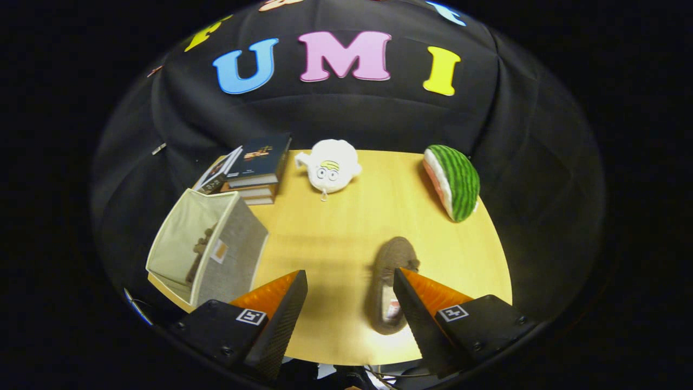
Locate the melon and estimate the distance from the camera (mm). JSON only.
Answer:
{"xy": [455, 181], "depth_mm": 404}

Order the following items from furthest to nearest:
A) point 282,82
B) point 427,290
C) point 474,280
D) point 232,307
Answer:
point 282,82 > point 474,280 > point 427,290 > point 232,307

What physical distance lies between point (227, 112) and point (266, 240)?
2.414 ft

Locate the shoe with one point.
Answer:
(391, 271)

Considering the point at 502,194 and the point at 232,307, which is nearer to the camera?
the point at 232,307

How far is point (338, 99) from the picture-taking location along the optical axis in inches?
24.36

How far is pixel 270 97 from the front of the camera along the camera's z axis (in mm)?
576

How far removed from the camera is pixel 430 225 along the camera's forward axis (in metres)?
0.43

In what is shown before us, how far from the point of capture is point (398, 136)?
30.45 inches

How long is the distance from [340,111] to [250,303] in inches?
30.74

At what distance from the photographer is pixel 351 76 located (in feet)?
1.74

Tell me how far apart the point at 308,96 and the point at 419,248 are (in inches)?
29.28

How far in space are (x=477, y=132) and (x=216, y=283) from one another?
1.21 metres

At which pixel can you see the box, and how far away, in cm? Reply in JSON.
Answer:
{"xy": [230, 254], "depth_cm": 26.1}

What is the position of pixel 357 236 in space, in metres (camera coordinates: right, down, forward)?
(0.015, 0.098, 0.426)

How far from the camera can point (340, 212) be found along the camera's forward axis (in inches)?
19.05

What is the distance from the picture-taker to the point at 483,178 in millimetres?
793

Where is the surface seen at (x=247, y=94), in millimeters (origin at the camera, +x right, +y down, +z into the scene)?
(-457, -543, 538)

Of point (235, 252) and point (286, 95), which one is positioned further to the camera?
point (286, 95)

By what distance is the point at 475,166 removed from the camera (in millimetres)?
837
